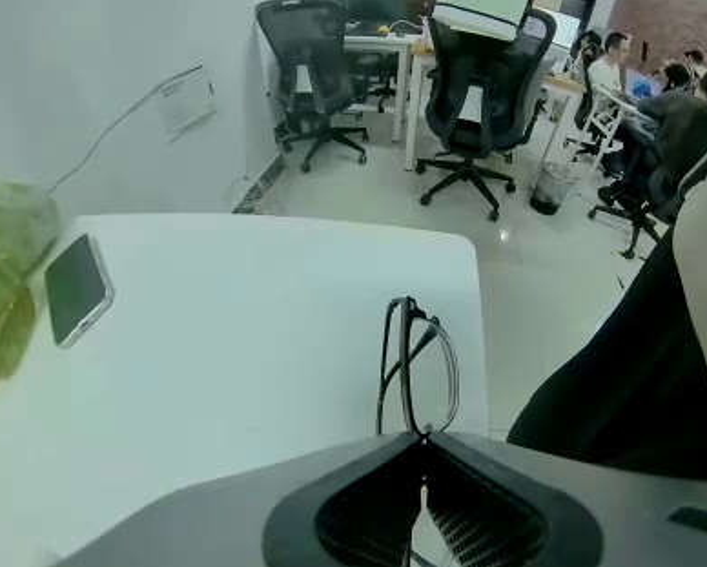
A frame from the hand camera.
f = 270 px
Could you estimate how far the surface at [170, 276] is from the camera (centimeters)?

24.1 cm

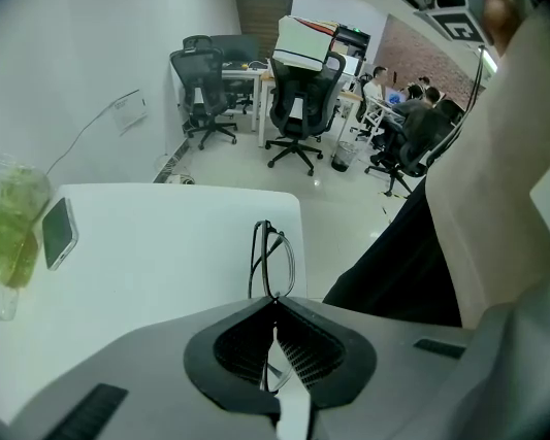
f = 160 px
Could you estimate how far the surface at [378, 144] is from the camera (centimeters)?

216.3 cm

